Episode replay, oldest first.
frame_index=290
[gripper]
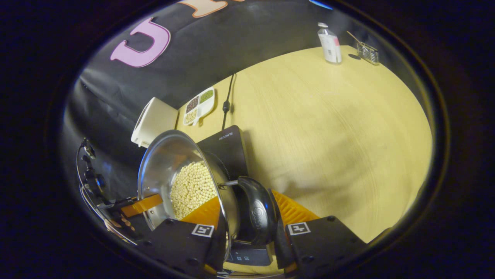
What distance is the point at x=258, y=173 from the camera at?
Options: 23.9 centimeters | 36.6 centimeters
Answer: 23.9 centimeters
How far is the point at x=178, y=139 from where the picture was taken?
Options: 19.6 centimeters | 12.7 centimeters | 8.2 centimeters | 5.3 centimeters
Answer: 19.6 centimeters
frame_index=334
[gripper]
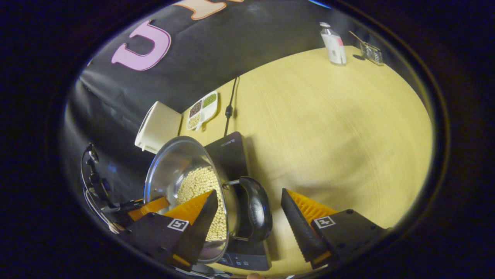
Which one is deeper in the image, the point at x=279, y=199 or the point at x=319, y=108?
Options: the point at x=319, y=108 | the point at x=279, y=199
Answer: the point at x=319, y=108
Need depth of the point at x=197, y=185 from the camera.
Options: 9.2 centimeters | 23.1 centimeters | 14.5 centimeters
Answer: 23.1 centimeters
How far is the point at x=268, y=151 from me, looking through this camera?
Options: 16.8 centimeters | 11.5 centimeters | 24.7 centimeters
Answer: 24.7 centimeters
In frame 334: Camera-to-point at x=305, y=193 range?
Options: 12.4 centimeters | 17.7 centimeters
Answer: 17.7 centimeters
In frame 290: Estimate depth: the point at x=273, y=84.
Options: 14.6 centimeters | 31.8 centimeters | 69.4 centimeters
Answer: 31.8 centimeters
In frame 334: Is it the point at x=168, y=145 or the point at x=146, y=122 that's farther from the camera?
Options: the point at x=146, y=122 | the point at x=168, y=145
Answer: the point at x=146, y=122
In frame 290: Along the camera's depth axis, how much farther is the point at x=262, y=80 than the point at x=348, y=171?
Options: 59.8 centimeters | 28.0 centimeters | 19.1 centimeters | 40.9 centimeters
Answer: 19.1 centimeters
